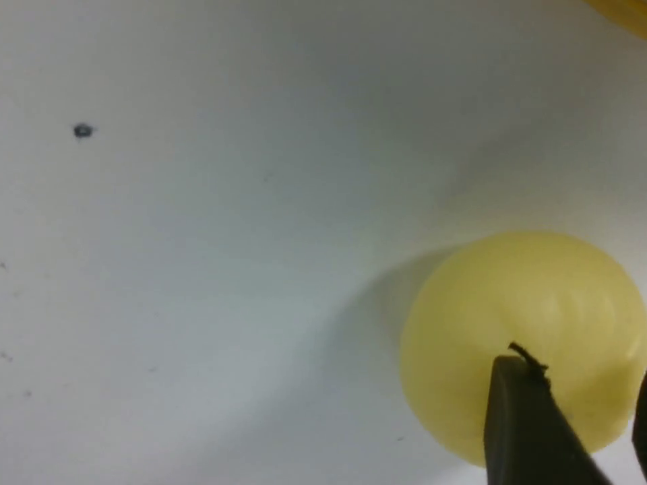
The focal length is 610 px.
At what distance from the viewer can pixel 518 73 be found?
136mm

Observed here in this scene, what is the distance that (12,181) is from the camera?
0.145 m

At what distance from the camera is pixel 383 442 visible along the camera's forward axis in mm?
156

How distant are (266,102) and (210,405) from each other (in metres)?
0.077

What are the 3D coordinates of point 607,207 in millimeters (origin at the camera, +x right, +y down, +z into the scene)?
(67, -8, 141)

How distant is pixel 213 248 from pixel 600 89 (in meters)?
0.097

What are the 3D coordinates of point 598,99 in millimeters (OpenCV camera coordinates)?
(62, -33, 136)

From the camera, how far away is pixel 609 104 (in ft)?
0.448

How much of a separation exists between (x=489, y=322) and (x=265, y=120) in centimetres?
6.7

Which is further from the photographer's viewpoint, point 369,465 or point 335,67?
point 369,465

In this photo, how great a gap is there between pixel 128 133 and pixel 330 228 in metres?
0.051

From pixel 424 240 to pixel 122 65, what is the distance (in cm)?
7.9

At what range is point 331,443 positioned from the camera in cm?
15.7

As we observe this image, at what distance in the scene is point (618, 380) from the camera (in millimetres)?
120

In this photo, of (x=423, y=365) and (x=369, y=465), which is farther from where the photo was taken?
(x=369, y=465)

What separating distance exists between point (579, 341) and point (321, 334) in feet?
0.197

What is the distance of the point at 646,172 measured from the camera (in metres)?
0.139

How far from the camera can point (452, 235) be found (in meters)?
0.144

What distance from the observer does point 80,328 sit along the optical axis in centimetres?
15.2

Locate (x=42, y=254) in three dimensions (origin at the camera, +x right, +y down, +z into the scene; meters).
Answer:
(-0.067, 0.003, 0.149)
